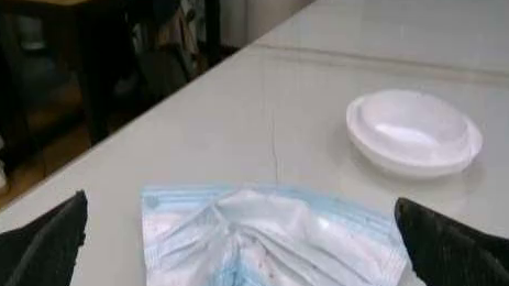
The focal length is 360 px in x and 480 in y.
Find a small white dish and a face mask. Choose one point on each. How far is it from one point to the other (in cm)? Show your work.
Small white dish: pixel (429, 146), depth ≈ 25.6 cm
Face mask: pixel (309, 263), depth ≈ 20.3 cm
Difference in the image plane ≈ 11.7 cm
Depth difference = 25.6 − 20.3 = 5.3 cm
Straight-line distance = √(difference in the image plane² + depth difference²) = √(11.7² + 5.3²) = 12.8 cm
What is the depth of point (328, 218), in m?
0.223
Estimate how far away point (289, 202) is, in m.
0.228
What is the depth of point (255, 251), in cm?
21.0
